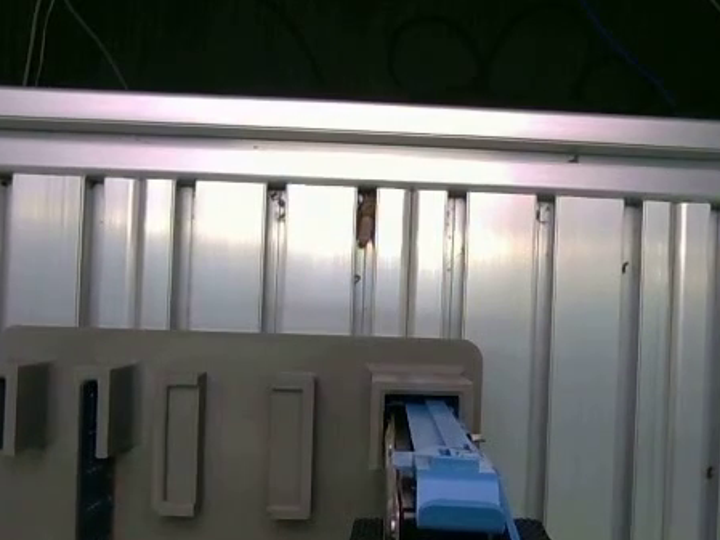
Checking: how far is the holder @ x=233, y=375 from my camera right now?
approximately 10.7 in
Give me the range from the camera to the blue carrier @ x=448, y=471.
approximately 5.3 in
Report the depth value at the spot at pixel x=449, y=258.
approximately 11.2 in
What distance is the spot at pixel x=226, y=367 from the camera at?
approximately 10.7 in
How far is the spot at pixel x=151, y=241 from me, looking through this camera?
approximately 11.3 in
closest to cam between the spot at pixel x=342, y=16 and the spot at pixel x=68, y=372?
the spot at pixel x=68, y=372
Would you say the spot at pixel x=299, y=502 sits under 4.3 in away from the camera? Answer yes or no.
no
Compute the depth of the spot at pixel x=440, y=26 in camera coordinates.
approximately 44.4 in
